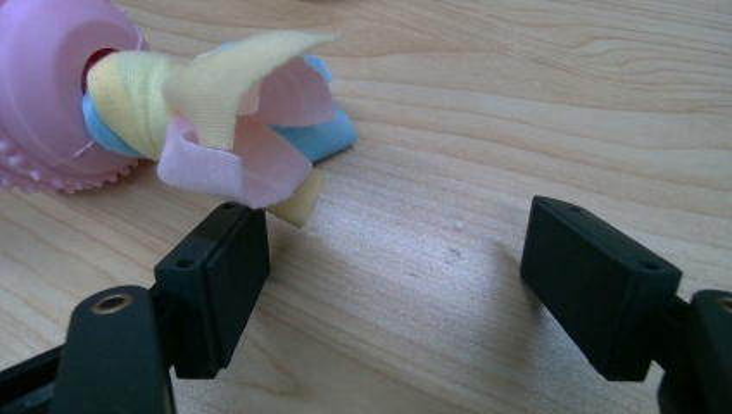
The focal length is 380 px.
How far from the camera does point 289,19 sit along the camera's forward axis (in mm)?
153

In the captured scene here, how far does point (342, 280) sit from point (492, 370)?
4.4cm

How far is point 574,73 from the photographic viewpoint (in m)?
0.139

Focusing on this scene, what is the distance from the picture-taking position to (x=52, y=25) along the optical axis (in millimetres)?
78

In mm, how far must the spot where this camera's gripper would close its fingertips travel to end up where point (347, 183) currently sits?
20

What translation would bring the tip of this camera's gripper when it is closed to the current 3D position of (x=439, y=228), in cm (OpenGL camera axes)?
(1.3, 0.0, 0.3)

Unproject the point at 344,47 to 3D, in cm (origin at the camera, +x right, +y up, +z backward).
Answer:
(-0.8, 6.2, -14.5)

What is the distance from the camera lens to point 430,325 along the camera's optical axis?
0.316 ft

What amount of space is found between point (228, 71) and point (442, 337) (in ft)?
0.253

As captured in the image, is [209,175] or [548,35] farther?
[548,35]

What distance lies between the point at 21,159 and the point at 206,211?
43 mm

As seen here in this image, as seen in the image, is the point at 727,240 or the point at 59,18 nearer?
the point at 59,18

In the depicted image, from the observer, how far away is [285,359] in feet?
0.304

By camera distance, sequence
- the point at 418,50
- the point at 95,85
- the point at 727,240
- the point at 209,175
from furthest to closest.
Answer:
the point at 418,50 > the point at 727,240 > the point at 95,85 > the point at 209,175

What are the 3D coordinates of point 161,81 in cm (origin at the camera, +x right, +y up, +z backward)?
(-4.6, 2.8, -8.5)

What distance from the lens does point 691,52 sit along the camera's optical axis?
0.474ft

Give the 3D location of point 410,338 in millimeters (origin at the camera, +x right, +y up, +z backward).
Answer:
(11, -34, -95)

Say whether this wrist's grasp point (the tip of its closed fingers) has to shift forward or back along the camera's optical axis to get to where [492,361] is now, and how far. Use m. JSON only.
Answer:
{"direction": "back", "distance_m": 0.020}

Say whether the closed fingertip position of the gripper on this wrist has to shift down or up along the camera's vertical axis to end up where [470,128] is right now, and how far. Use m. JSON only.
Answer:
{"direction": "up", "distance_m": 0.033}

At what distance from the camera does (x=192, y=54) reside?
0.144 m

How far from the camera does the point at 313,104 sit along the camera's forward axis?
0.080 m

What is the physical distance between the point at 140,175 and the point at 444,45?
0.388 ft

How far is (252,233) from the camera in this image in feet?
0.263

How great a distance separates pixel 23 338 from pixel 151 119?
66 millimetres

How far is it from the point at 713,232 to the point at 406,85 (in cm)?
10.4

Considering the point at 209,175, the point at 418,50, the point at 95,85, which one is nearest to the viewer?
the point at 209,175
